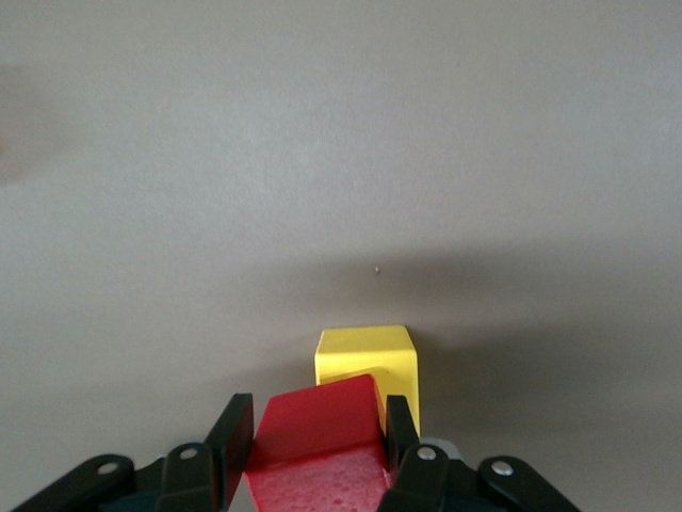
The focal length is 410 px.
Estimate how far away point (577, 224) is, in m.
0.235
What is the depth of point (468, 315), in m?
0.244
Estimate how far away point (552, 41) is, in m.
0.221
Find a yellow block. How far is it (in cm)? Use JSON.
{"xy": [382, 352], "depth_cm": 20.1}
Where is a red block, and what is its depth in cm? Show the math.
Pixel: (318, 458)
Endpoints: (249, 458), (382, 441)
Apparent size = √((382 - 249)² + (458 - 441)²) = 134 px
Physical size ≈ 4.8 cm
Distance = focal length × physical size / apparent size = 410 × 4.8 / 134 = 14.7 cm
